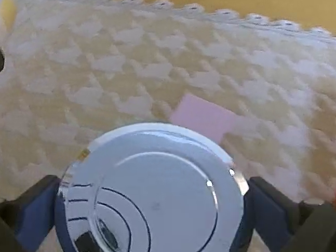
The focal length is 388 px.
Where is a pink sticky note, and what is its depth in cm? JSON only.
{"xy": [203, 117], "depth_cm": 28.8}
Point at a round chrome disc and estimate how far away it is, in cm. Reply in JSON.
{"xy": [148, 206], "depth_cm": 11.8}
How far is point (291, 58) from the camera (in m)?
0.363
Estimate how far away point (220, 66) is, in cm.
35.5
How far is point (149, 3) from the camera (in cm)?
42.2
